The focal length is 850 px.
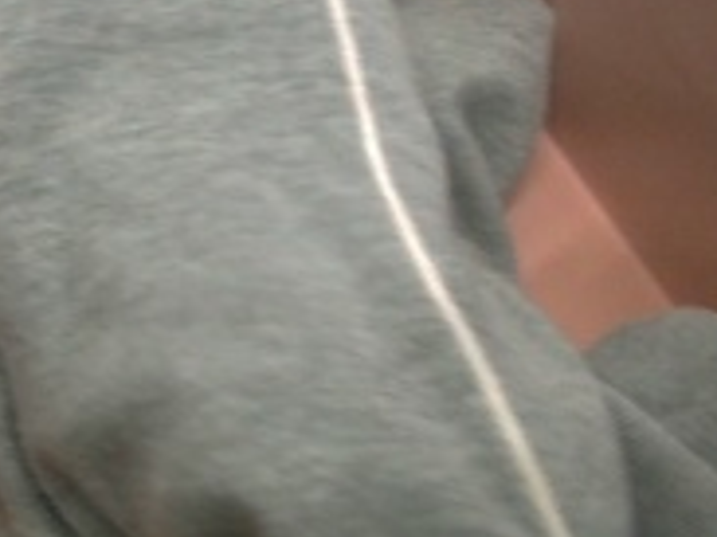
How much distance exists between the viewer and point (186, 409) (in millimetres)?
92

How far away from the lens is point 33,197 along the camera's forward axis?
4.26 inches

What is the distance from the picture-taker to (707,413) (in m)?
0.12

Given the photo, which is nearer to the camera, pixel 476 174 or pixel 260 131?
pixel 260 131

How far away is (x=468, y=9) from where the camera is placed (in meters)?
0.18

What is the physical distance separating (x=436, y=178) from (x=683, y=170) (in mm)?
69

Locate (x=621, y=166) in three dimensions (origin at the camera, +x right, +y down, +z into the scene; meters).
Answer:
(0.054, -0.021, 0.182)

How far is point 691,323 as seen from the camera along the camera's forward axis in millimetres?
146

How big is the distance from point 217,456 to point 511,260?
9.7cm

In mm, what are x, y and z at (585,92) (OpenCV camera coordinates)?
(46, -36, 179)

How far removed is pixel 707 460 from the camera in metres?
0.12

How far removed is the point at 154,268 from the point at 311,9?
0.152 ft

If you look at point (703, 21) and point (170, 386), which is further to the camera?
point (703, 21)

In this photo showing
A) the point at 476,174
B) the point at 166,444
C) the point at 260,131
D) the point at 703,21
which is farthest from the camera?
the point at 476,174

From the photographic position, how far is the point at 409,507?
0.298ft

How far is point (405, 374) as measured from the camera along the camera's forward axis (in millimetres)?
101

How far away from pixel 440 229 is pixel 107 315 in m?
0.05
